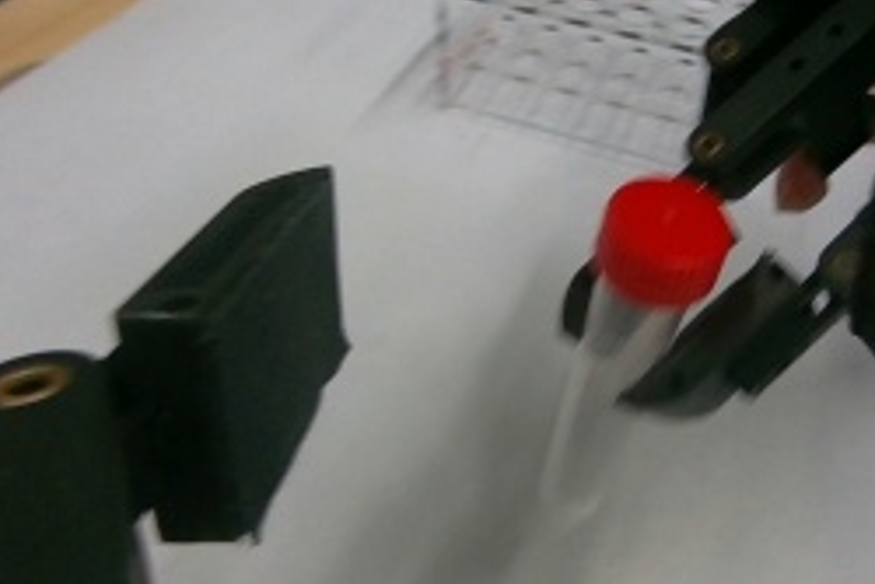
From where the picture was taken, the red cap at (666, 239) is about 0.12 m away.
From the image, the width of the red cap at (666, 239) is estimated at 0.02 m.
